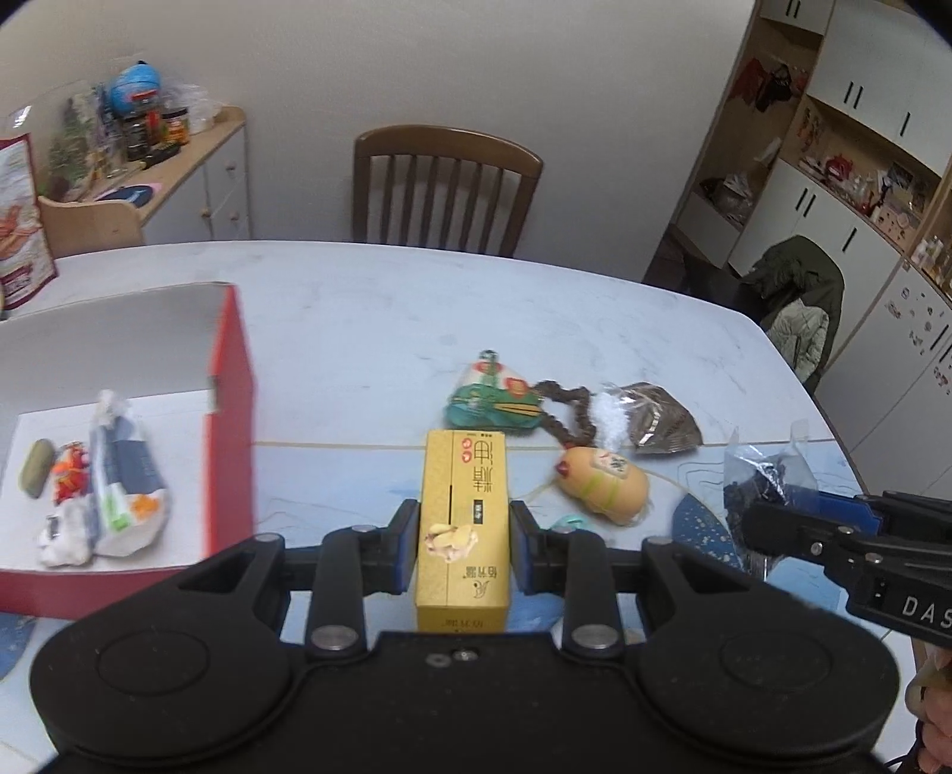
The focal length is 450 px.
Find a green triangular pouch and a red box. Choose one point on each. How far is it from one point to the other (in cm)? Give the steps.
Green triangular pouch: at (493, 400), depth ≈ 34.9 cm
Red box: at (228, 416), depth ≈ 24.1 cm
Offset in the image plane ≈ 16.5 cm
Depth offset = 34.9 - 24.1 = 10.8 cm
Distance = √(offset in the image plane² + depth offset²) = √(16.5² + 10.8²) = 19.7 cm
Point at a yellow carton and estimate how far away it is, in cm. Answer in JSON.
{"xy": [463, 523], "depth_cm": 14.5}
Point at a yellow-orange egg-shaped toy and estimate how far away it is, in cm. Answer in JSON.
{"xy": [600, 482], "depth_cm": 31.5}
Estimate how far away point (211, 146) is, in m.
0.67
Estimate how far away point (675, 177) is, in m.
1.13
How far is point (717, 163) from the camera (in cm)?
231.7
